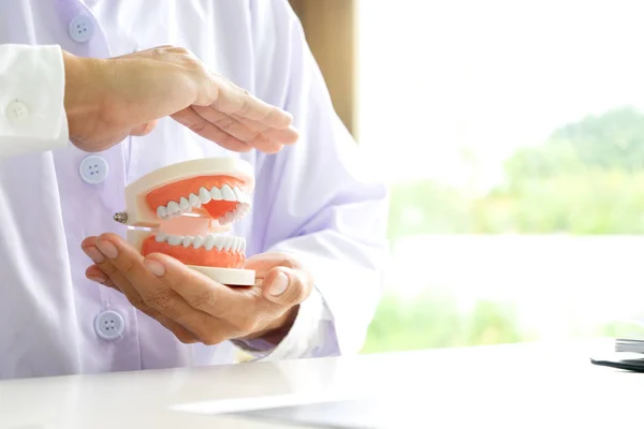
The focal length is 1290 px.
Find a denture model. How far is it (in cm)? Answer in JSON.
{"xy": [193, 216], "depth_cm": 82.1}
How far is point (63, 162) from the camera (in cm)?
86.7
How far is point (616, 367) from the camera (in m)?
0.811
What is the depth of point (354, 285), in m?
0.975
